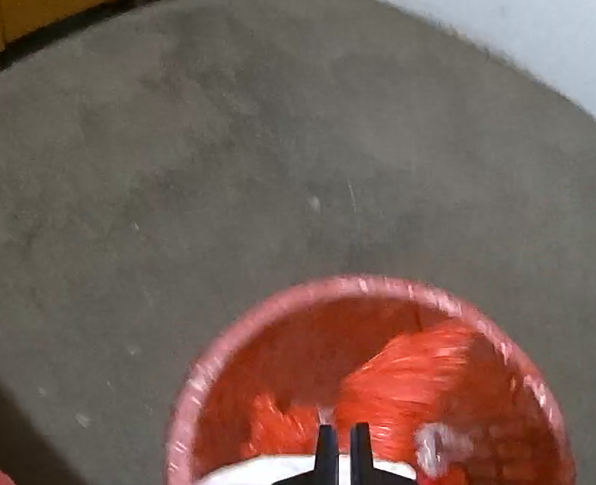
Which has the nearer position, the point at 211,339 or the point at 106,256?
the point at 211,339

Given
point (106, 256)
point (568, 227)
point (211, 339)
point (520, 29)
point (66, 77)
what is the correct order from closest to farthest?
point (211, 339) → point (106, 256) → point (568, 227) → point (66, 77) → point (520, 29)

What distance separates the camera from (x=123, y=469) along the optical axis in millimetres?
472

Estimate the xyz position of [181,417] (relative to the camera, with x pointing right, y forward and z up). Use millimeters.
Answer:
(-70, 257, -99)

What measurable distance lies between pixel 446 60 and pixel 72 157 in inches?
40.19

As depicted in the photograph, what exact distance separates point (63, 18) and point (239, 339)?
1.149 meters

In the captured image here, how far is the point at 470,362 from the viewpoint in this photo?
33.3 cm

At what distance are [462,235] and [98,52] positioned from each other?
37.30 inches

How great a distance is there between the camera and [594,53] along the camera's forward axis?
1.143 metres

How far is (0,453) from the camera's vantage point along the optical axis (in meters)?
0.451

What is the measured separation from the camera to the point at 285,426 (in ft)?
1.156

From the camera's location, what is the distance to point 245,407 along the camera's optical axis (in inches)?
13.23

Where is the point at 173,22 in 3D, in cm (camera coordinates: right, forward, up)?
(-34.8, 116.8, 61.0)

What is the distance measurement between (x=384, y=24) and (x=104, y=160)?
0.983 metres

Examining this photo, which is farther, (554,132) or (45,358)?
(554,132)

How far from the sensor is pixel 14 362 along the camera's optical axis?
0.531 m

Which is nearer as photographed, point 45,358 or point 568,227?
point 45,358

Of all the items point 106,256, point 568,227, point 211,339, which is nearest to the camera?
point 211,339

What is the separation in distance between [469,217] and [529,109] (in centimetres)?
58.0

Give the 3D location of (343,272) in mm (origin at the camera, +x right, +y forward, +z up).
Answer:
(67, 694, -44)

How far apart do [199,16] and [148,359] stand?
1019 mm

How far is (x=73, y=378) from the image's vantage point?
0.532 m

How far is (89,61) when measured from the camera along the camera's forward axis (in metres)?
1.006
